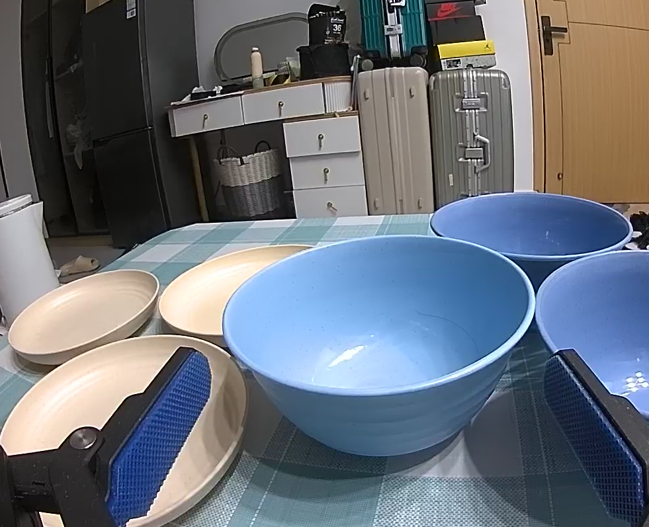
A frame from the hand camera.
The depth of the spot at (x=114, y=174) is 231 cm.
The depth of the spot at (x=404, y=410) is 16 cm.
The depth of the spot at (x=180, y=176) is 235 cm.
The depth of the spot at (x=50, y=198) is 270 cm.
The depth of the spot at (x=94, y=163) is 240 cm.
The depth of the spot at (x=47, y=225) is 283 cm.
